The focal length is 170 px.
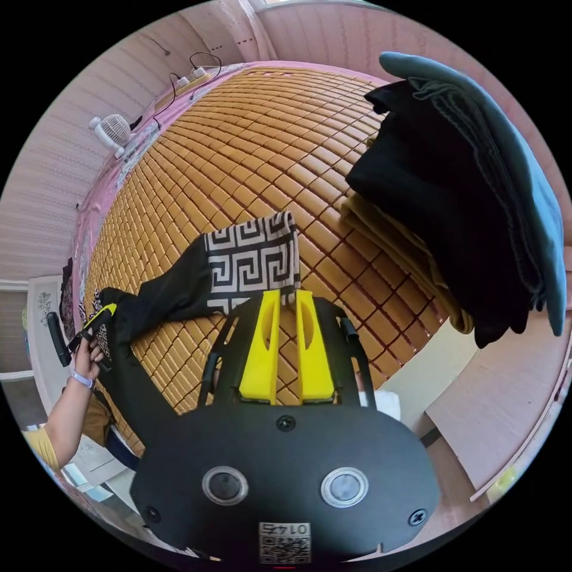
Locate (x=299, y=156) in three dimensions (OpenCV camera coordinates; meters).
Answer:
(0.016, -0.196, 0.195)

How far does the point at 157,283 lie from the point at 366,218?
32.5 cm

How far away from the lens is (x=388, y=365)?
0.170 meters

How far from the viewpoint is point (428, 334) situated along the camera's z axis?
16.0cm

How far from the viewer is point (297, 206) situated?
7.67 inches

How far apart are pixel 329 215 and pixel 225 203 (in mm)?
151

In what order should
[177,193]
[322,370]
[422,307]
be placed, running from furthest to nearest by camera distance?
[177,193] > [422,307] > [322,370]

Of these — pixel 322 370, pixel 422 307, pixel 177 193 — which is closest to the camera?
pixel 322 370

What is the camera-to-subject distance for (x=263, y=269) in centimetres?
20.3

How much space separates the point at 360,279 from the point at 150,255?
0.360 m

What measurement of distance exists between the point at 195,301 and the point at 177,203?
190 mm

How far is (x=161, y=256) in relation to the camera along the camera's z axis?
0.801ft

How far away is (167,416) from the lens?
236mm

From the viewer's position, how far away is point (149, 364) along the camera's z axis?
256 mm

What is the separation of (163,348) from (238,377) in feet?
0.936

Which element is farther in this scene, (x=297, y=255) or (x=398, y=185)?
(x=297, y=255)

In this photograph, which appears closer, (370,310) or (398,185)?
(398,185)

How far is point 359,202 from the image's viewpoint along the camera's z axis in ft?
0.498

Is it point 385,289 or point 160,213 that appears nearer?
point 385,289

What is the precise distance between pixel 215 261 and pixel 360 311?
0.199 metres

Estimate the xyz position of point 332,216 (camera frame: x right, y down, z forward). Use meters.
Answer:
(0.053, -0.091, 0.185)

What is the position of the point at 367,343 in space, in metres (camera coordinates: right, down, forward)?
(0.091, 0.060, 0.175)

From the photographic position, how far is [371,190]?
101 millimetres
